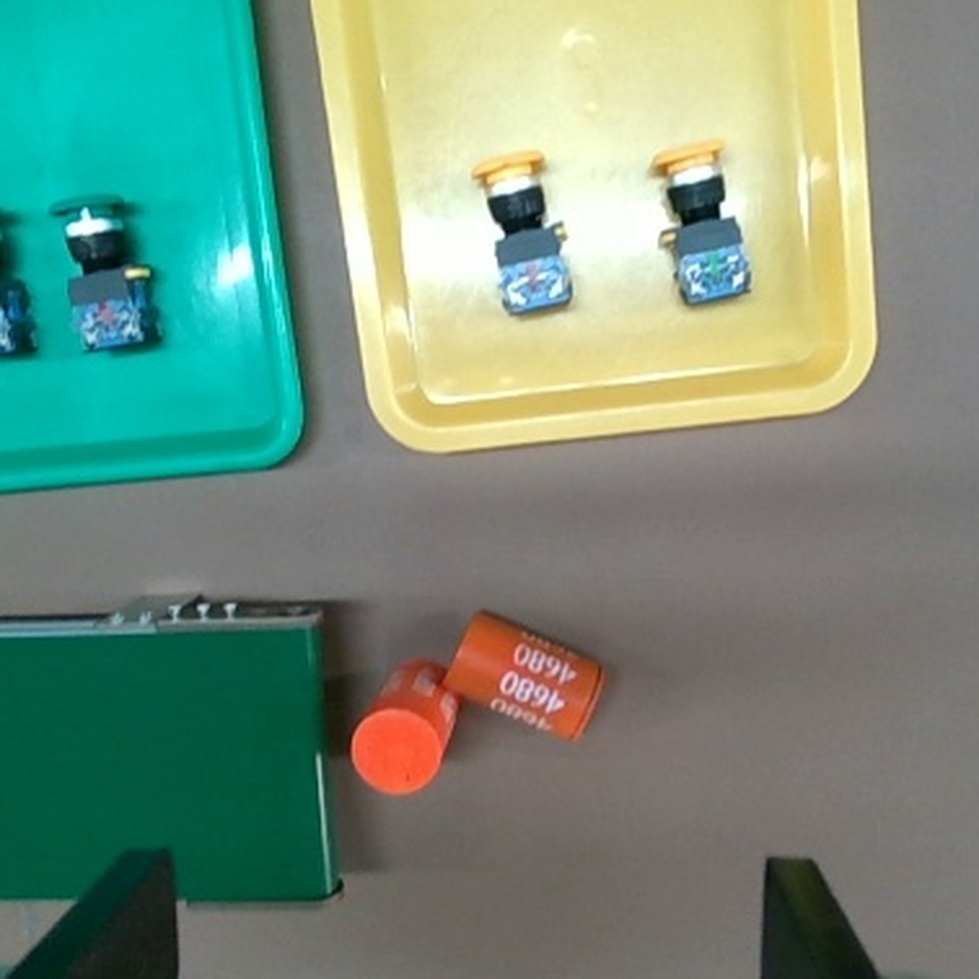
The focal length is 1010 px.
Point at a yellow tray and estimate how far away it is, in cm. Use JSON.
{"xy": [586, 27], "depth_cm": 51.6}
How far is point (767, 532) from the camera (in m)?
0.557
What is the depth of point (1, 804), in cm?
52.6
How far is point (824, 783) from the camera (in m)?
0.579
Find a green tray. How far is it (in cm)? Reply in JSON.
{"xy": [16, 53], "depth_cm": 53.0}
